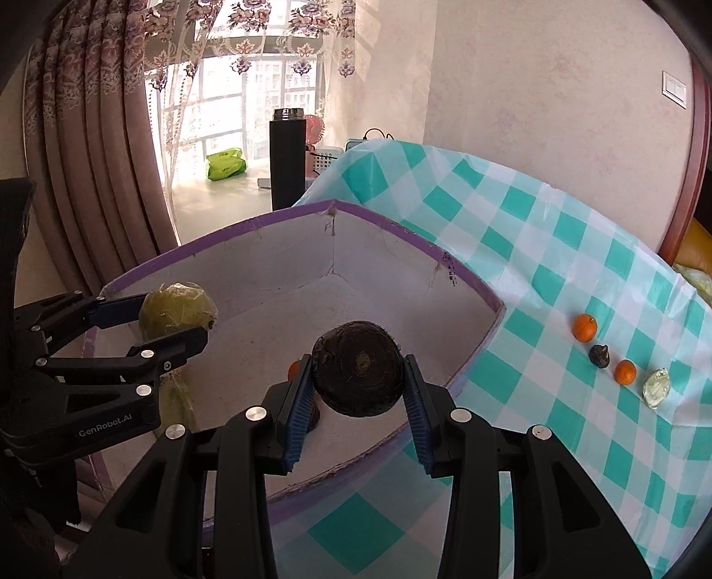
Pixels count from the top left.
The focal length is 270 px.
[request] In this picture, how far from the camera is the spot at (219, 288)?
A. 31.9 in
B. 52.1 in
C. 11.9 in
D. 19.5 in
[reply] C. 11.9 in
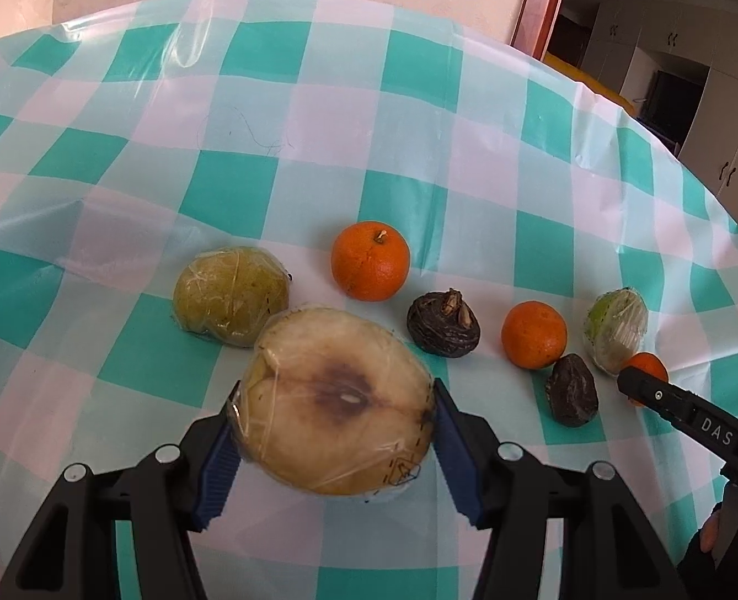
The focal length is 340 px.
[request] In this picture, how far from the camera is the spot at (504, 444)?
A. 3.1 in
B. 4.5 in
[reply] A. 3.1 in
